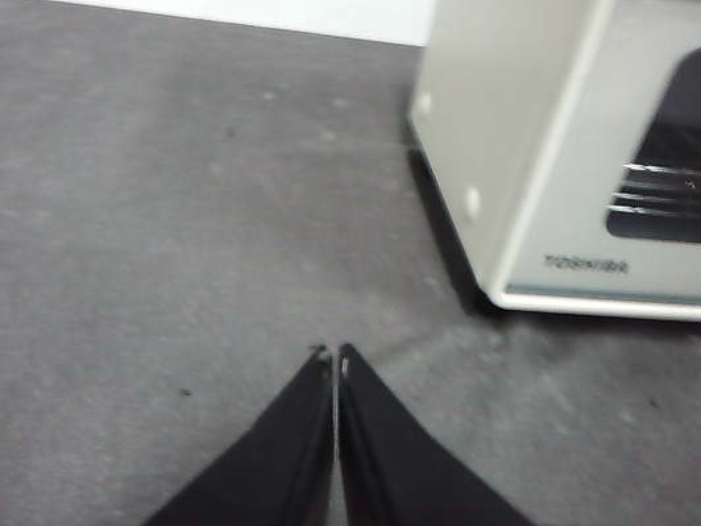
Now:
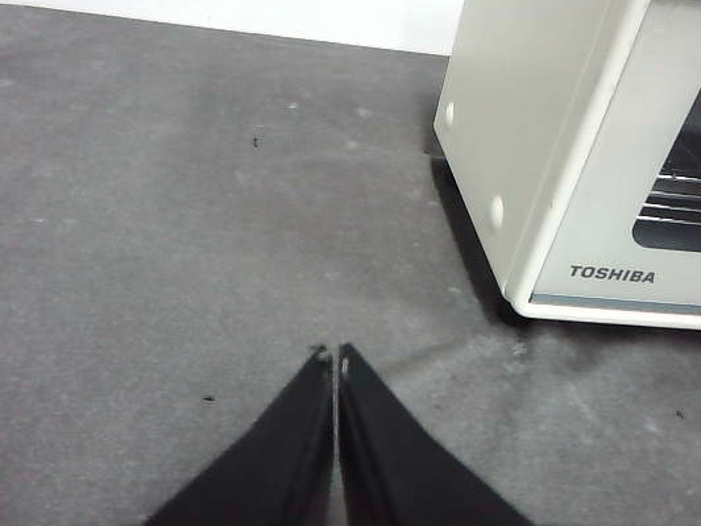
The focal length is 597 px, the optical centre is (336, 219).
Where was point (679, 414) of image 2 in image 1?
[652, 403]
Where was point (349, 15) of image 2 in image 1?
[325, 5]
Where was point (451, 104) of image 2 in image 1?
[427, 94]
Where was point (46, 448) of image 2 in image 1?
[19, 445]
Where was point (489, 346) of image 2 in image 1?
[466, 337]
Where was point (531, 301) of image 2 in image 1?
[508, 292]
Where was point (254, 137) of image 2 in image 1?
[230, 128]
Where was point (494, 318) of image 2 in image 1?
[471, 309]
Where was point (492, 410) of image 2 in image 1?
[469, 399]
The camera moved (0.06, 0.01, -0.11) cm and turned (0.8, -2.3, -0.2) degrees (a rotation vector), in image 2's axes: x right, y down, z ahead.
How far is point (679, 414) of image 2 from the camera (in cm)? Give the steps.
In image 1: (652, 403)
Lens distortion: small
With the camera's turn undone = (652, 403) rotated by (-0.8, 2.3, 0.2) degrees = (684, 418)
Parallax in x = 684 - 679 = 5 px, too small to triangulate
Depth by eye ~ 28.1 cm
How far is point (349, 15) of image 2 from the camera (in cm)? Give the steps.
In image 1: (325, 5)
Lens distortion: small
With the camera's turn undone = (325, 5) rotated by (-0.8, 2.3, 0.2) degrees = (350, 14)
Parallax in x = 350 - 349 = 1 px, too small to triangulate
Depth by eye ~ 67.3 cm
